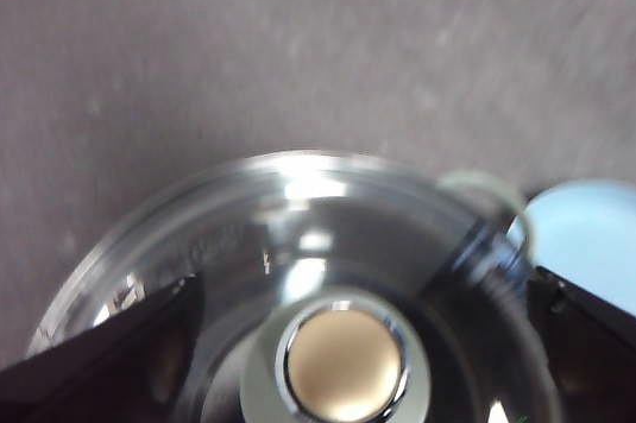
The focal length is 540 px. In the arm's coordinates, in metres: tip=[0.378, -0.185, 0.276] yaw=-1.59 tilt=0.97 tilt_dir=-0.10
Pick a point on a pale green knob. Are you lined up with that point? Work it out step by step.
Pale green knob: pixel (341, 373)
Spot straight below the gripper: (346, 387)
Error right in the picture ≈ -0.002 m
Error up in the picture ≈ 0.004 m
Picture right, in the arm's axes = (cos(yaw), sin(yaw)) = (cos(-1.59), sin(-1.59)) = (-0.019, -1.000)
Picture up, in the arm's axes = (-sin(yaw), cos(yaw)) = (1.000, -0.019)
Move = error right × picture right + error up × picture up = -0.002 × (-0.019, -1.000) + 0.004 × (1.000, -0.019) = (0.004, 0.002) m
New position = tip + move = (0.378, -0.185) + (0.004, 0.002) = (0.382, -0.183) m
Length of the move = √(0.004² + 0.002²) = 0.004 m
Lined up (within 0.02 m)? 0.004 < 0.02, so yes
